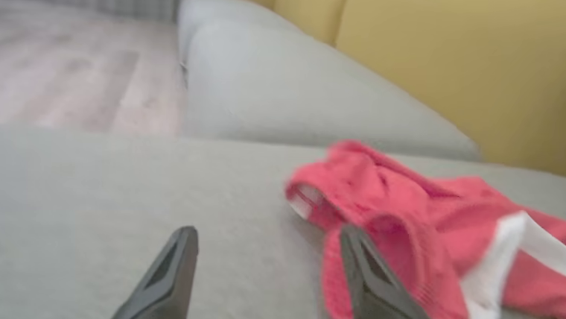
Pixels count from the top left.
What's the distance from my viewpoint to the spot at pixel (512, 273)? (Unit: mm) 253 mm.
Does the camera see the spot at pixel (474, 304) from a shorter distance than the spot at pixel (231, 1)? Yes.
Is the spot at pixel (56, 136) located more distant from the camera compared to the spot at pixel (52, 26)? No.
Which is further off, the spot at pixel (377, 36) or the spot at pixel (269, 141)? The spot at pixel (377, 36).
Estimate the distance that separates the spot at pixel (474, 304) and the spot at pixel (512, 273). (Unit: mm) 44 mm.
how far is it the spot at pixel (377, 36) to the spot at pixel (269, 141)
(Unit: mm) 914 mm.
Estimate the real-world distance between the spot at pixel (56, 136) and the spot at pixel (52, 26). (Unit: mm) 2544 mm.
